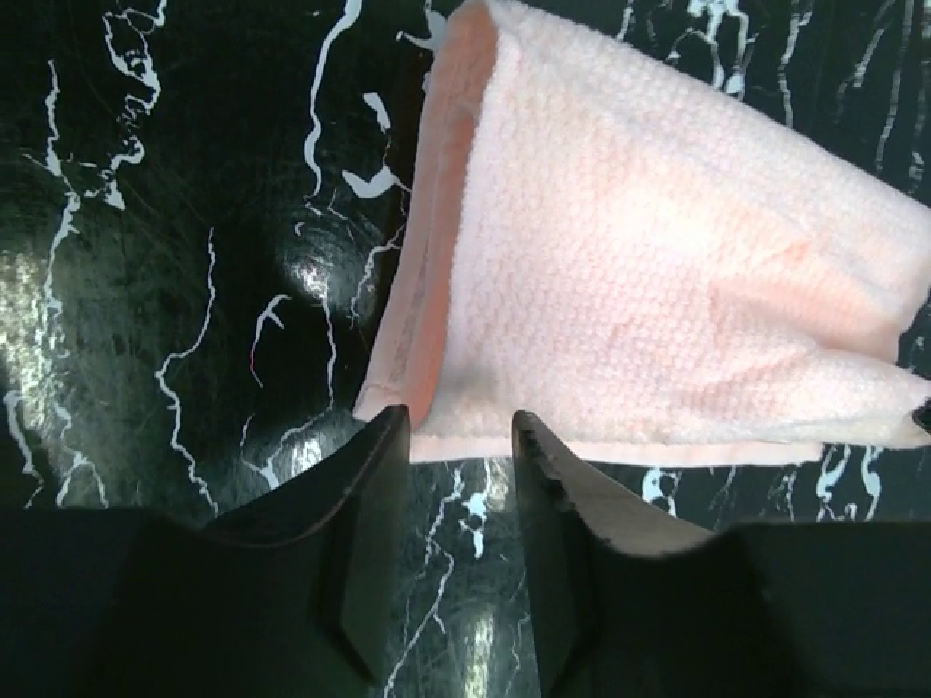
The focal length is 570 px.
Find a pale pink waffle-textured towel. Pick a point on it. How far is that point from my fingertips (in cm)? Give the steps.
Where the fingertips would meet: pixel (460, 428), depth ≈ 14.9 cm
Pale pink waffle-textured towel: pixel (642, 265), depth ≈ 19.0 cm
Forward = object depth - fingertip depth = 19.0 - 14.9 = 4.1 cm
Right of the fingertips ≈ 6.0 cm
Down from the fingertips ≈ -4.9 cm
Distance = √(forward² + right² + down²) = √(4.1² + 6.0² + (-4.9)²) = 8.8 cm
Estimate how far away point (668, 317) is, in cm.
19.8
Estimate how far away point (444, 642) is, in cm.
21.5
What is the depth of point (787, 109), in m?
0.235
